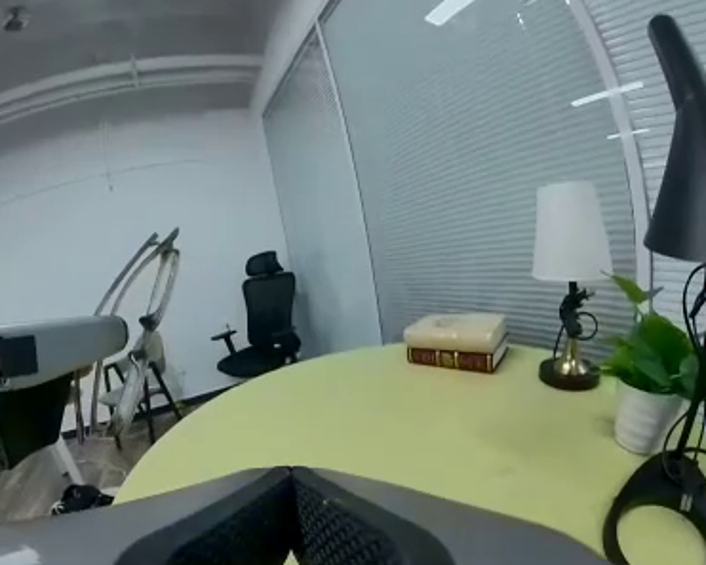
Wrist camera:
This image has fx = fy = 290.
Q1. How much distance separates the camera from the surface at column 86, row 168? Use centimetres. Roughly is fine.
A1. Roughly 169 centimetres from the viewpoint.

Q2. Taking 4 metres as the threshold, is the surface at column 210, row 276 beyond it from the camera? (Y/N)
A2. N

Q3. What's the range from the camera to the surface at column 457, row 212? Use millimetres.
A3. About 1004 millimetres from the camera.

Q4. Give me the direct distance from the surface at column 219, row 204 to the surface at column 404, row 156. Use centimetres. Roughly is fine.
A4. It comes to 169 centimetres.

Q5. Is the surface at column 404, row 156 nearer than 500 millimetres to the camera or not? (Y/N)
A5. N

